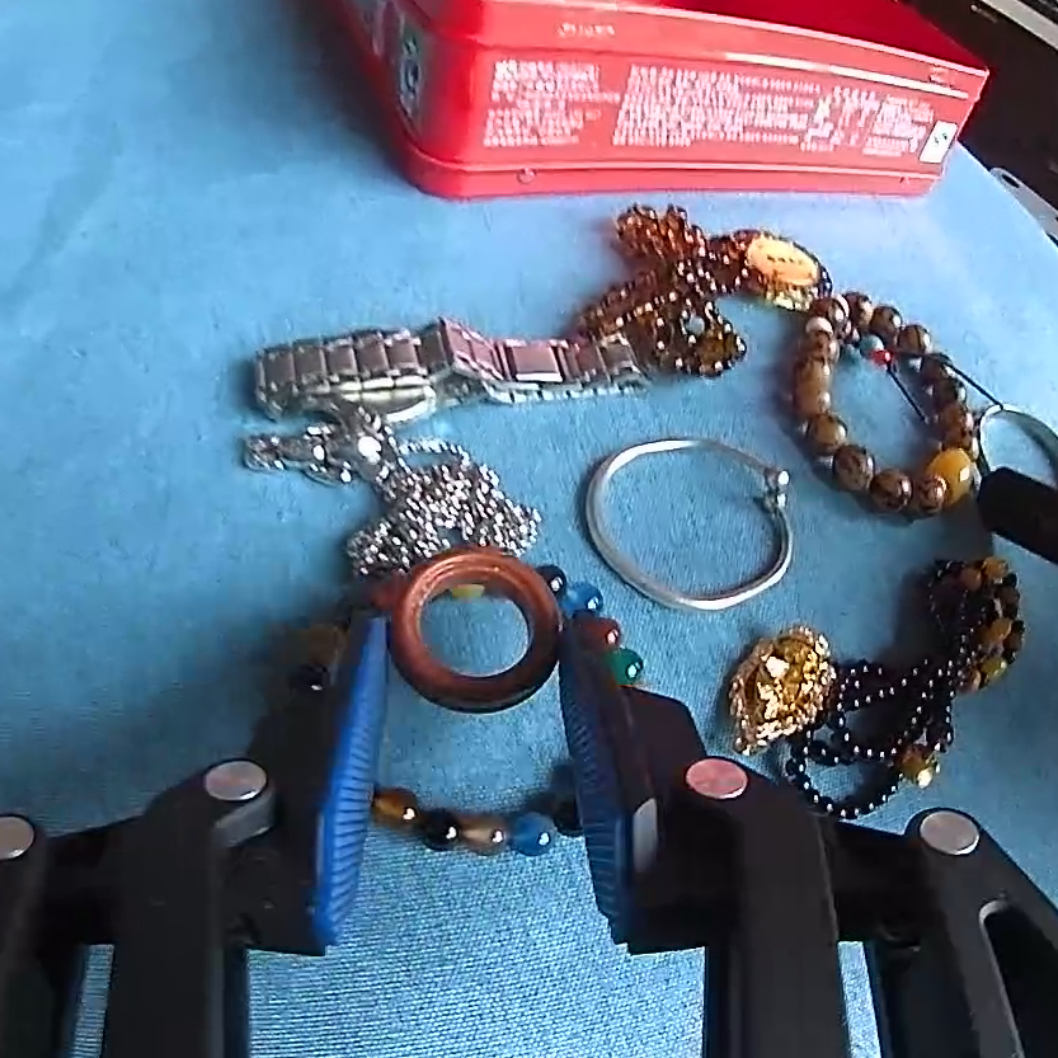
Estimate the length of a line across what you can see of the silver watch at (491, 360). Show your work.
Real size ≈ 9.3 cm
Endpoints: (254, 389), (627, 344)
Size in pixels = sqrt((627 - 254)^2 + (389 - 344)^2) = 376 px
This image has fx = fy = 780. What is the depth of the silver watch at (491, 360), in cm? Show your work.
Distance = focal length * real size / size in pixels = 780 * 9.3 / 376 = 19.3 cm
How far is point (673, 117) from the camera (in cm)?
23.2
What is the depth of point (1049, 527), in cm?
15.5
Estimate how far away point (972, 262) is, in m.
0.27
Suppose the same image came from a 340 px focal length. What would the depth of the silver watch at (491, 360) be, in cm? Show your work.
Distance = focal length * real size / size in pixels = 340 * 9.3 / 376 = 8.4 cm
